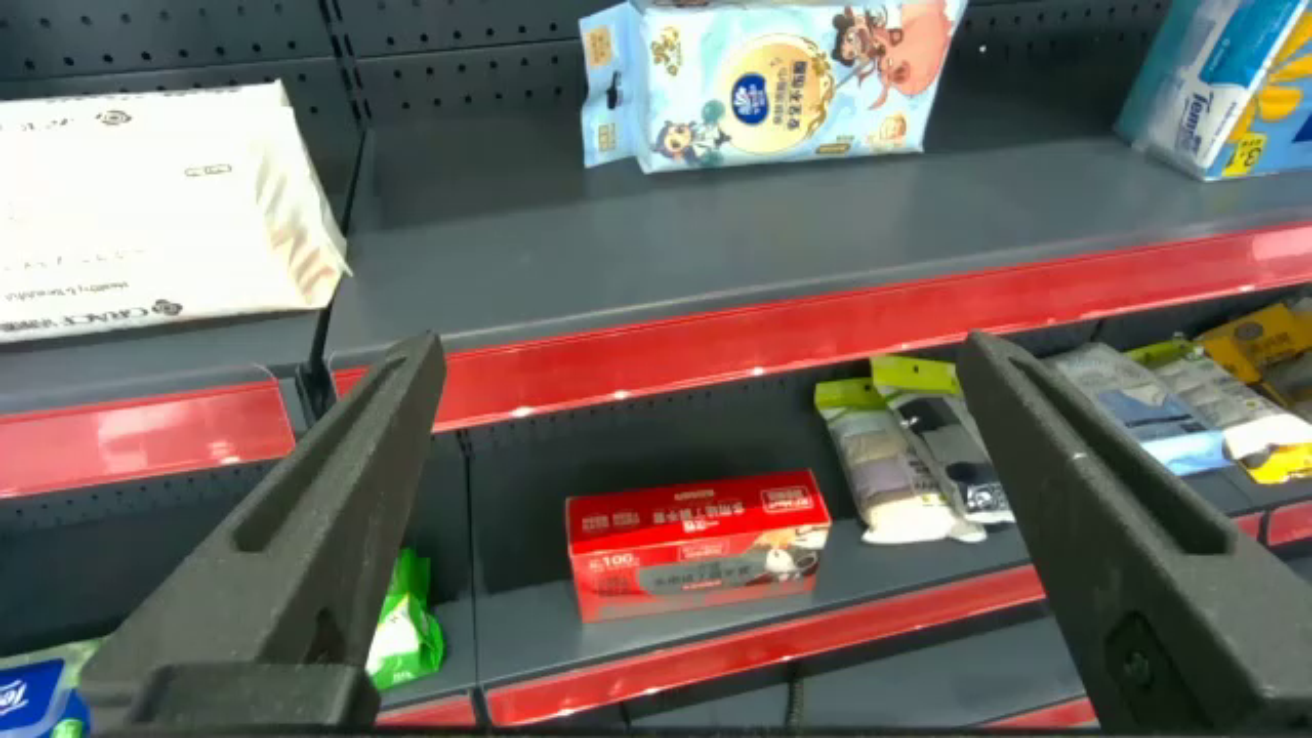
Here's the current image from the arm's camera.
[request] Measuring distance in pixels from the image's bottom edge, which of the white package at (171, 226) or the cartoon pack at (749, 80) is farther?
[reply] The cartoon pack
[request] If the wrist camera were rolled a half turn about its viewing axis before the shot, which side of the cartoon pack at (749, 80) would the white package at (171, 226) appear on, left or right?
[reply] Right
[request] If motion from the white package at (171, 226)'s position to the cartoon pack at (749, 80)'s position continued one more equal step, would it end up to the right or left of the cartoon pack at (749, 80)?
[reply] Right
